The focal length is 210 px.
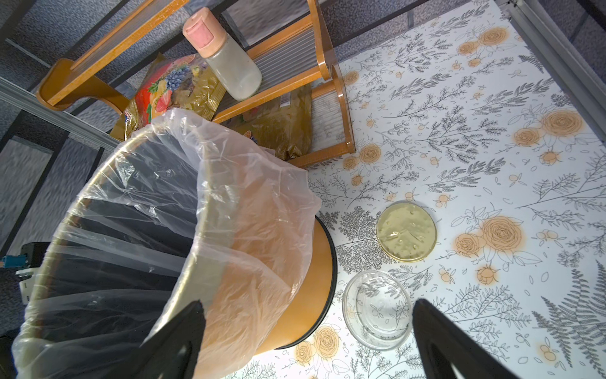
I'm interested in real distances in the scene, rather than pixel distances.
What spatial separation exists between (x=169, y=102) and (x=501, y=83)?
568 mm

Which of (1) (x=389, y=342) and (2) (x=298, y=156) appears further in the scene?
(2) (x=298, y=156)

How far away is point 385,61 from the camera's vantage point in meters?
0.47

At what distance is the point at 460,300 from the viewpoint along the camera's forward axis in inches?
10.81

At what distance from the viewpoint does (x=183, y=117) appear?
18.8 centimetres

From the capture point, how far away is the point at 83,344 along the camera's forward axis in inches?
7.26

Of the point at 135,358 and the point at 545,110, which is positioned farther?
the point at 545,110

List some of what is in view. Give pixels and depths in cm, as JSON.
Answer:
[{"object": "empty jar", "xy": [377, 312], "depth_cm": 30.8}, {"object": "loose lid", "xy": [406, 231], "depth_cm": 32.1}]

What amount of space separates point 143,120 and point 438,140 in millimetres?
553

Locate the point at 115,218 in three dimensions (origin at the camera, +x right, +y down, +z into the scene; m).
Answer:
(-0.234, 0.031, 0.259)

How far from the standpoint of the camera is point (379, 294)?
31.4 cm

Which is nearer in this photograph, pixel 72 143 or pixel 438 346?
pixel 438 346

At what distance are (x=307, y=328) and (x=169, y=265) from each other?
0.22 m

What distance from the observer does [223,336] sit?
15.8cm

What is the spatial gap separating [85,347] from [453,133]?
0.52 metres

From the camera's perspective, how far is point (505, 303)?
0.26 meters

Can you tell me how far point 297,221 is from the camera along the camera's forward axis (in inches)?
7.52

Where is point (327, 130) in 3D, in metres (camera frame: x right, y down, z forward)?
(0.048, -0.124, 0.467)
